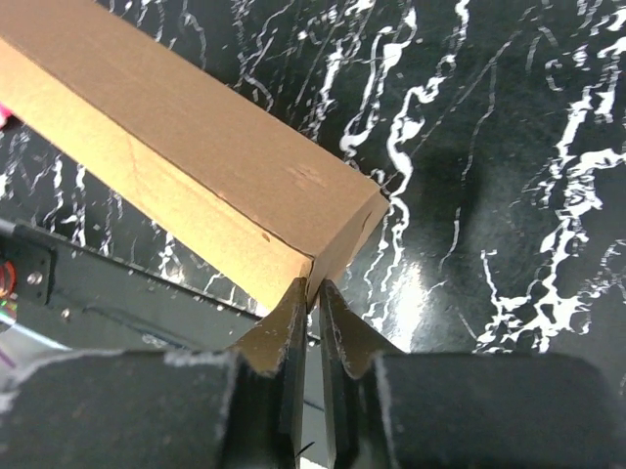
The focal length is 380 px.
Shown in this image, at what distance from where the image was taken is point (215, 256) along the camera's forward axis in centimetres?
16.9

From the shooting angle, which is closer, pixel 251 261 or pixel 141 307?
pixel 251 261

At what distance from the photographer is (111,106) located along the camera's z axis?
162 millimetres

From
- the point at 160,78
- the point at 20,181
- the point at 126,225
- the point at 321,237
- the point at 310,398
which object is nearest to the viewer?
the point at 321,237

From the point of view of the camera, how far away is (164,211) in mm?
173

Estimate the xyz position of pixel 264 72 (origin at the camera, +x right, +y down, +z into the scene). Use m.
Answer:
(-0.047, -0.149, 0.342)

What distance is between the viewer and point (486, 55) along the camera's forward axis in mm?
288

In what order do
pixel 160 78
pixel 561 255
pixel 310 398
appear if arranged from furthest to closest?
1. pixel 310 398
2. pixel 561 255
3. pixel 160 78

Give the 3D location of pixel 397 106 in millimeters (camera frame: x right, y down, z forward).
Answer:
(66, -108, 311)

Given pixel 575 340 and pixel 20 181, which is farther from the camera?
pixel 20 181

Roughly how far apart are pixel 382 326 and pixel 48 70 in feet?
0.946

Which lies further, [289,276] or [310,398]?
[310,398]

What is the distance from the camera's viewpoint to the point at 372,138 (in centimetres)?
32.0

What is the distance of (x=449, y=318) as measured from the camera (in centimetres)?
31.9

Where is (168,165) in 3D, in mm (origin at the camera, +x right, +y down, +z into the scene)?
(-59, -29, 152)

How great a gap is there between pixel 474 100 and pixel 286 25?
0.565 feet

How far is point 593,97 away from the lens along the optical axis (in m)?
0.271

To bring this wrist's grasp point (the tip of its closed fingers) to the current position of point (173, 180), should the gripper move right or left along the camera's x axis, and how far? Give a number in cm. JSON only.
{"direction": "left", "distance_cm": 5.6}

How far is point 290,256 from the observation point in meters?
0.138

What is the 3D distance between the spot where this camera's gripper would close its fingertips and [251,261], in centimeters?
2.7

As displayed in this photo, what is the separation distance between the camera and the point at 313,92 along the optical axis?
0.331 metres

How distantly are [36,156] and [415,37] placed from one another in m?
0.425

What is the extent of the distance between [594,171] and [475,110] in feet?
0.313

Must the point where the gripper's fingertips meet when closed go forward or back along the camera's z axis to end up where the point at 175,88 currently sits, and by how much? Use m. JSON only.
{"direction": "forward", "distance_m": 0.030}

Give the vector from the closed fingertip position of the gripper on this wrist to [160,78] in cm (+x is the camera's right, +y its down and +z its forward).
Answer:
(-7.3, -9.6, 3.3)

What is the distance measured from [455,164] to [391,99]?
7.4 cm

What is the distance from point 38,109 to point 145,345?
290mm
